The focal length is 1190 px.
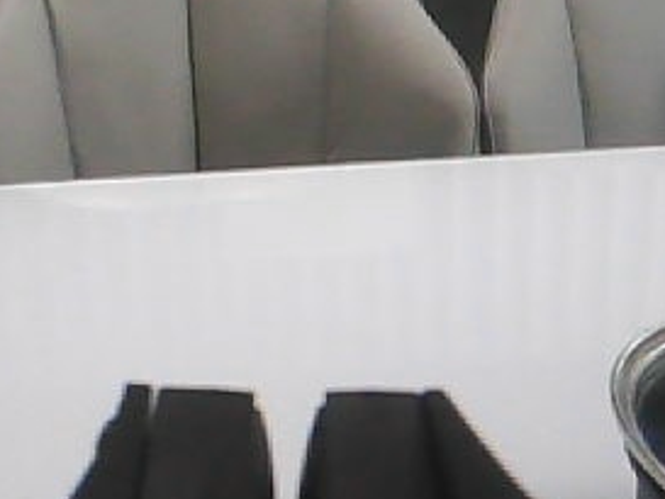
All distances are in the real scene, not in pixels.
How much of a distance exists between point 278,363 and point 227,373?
26 millimetres

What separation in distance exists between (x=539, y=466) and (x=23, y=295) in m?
0.311

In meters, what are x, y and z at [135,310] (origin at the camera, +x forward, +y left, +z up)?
(0.647, 0.107, -0.033)

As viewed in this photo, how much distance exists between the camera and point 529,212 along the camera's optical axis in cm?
78.1

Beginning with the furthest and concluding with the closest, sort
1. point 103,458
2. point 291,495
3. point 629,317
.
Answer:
1. point 629,317
2. point 291,495
3. point 103,458

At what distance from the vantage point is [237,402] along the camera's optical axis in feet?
0.358

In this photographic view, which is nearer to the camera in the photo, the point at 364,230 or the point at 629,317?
the point at 629,317

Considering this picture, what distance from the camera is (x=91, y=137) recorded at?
3.605 feet

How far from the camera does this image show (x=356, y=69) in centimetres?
110.2

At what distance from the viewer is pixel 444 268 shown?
0.697 m

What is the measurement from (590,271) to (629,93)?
54.7cm

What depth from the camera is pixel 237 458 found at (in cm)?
10.0

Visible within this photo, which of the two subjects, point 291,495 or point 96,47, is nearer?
point 291,495

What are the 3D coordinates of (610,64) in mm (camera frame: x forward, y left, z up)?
(1181, -273, 183)

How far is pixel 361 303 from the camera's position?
652mm

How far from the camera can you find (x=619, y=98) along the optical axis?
1.188m

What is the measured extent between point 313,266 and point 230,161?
0.471 meters

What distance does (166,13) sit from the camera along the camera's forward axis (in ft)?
3.702

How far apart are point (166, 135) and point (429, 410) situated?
3.440ft

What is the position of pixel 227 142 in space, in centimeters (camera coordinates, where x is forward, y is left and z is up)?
(114.9, 10.2, 10.4)

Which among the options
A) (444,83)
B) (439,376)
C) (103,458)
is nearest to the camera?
(103,458)

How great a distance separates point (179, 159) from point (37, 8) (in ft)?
0.638
